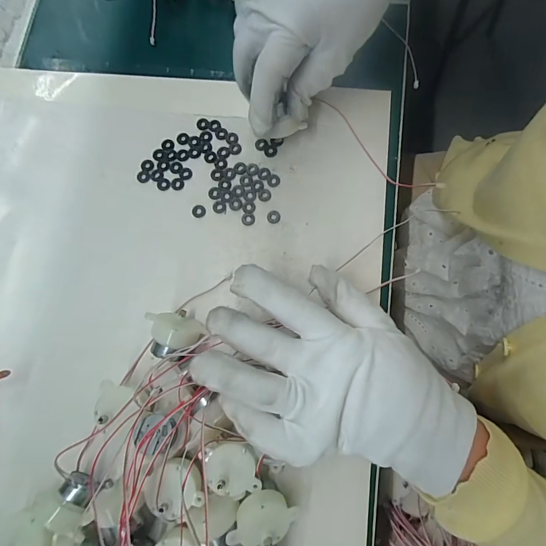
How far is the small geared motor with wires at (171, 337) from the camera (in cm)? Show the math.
Endpoints: (151, 333), (205, 333)
Physical size ≈ 3.9 cm
Size in the image = 205 - 151 = 54 px
Focal length ≈ 340 px
Depth = focal length · physical size / size in the image = 340 · 3.9 / 54 = 24.6 cm
